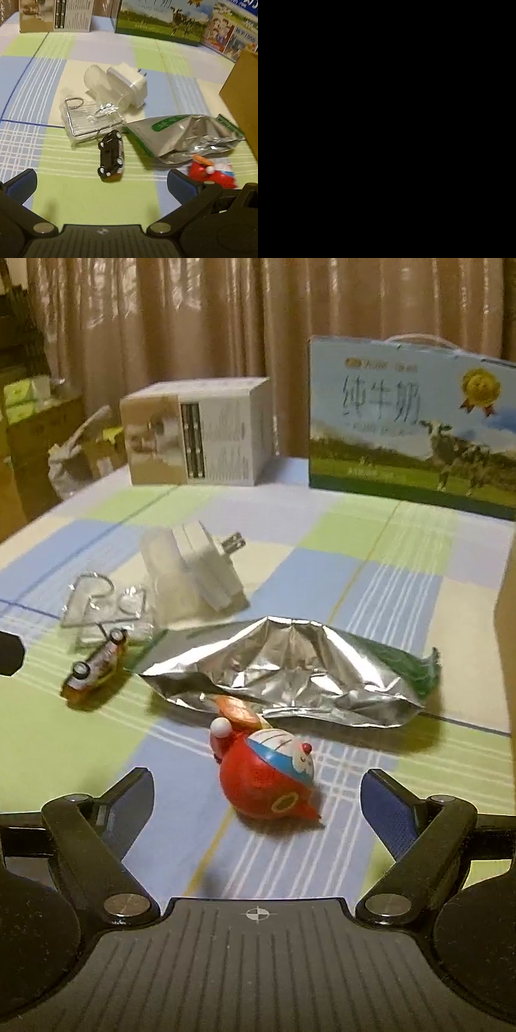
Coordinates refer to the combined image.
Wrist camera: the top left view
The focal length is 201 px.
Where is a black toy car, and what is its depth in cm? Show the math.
Location: (111, 156)
Edge pixels: (110, 181), (111, 131)
Span in pixels = √((111 − 110)² + (181 − 131)²) = 50 px
Real span ≈ 6.3 cm
Depth = focal length × real span ÷ span in pixels = 201 × 6.3 ÷ 50 = 25.3 cm
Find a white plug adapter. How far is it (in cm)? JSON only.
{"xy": [131, 86], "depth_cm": 27.0}
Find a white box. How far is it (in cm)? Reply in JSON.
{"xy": [57, 4], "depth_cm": 40.2}
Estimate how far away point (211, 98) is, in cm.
38.2
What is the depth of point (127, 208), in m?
0.213
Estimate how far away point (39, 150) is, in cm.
24.5
